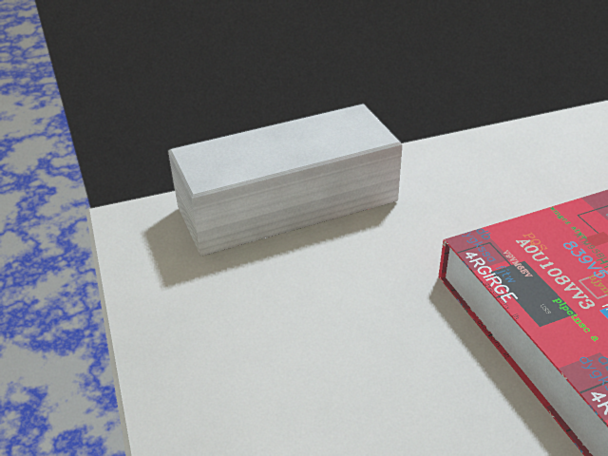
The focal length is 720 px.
How far into the scene is the block at 284,177, counting from the camera? Roughly is fine.
303 millimetres.
How far back from the lens is the spot at pixel 338,196? Roughly is fine.
321 millimetres.
Please tell me the depth of the spot at pixel 163,153 as seen from the camera. Roughly is fine.
616 millimetres.
Determine whether the spot at pixel 329,79 is located at a distance greater than 300 millimetres from the camera. Yes or no?
Yes.
Give me the depth of the spot at pixel 224,211. Roughly is fine.
301 millimetres.
